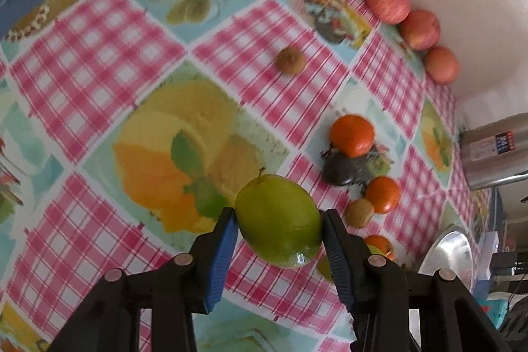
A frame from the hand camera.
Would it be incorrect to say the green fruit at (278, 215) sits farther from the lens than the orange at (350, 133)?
Yes.

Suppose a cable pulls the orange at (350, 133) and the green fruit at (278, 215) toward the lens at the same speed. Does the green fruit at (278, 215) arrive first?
Yes.

